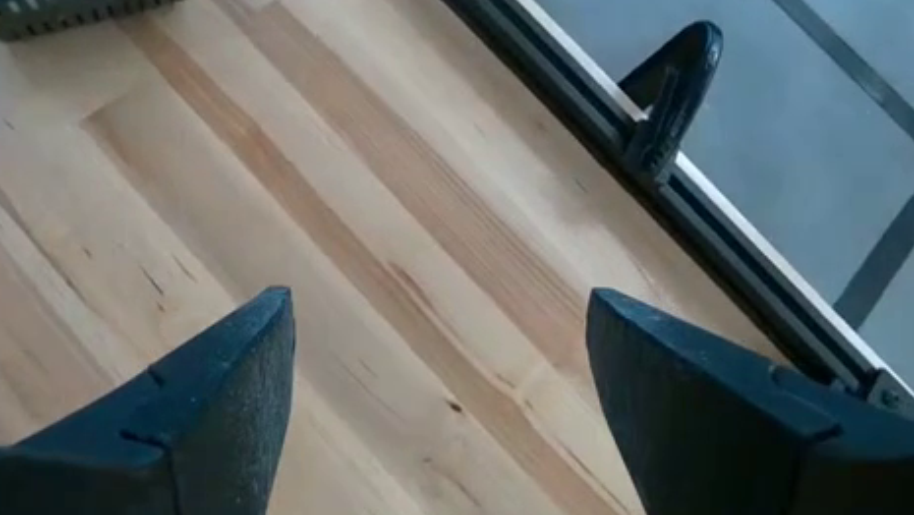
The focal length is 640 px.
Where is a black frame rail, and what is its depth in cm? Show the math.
Location: (626, 142)
Edge pixels: (597, 157), (718, 40)
Size in the image = √((718 − 597)² + (157 − 40)²) = 168 px
Physical size ≈ 8.1 cm
Distance from the camera = focal length × physical size / size in the image = 640 × 8.1 / 168 = 30.9 cm
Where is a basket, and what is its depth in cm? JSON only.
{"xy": [46, 6], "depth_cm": 26.0}
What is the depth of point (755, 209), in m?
1.431
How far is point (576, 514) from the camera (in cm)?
28.5
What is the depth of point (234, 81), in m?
0.308
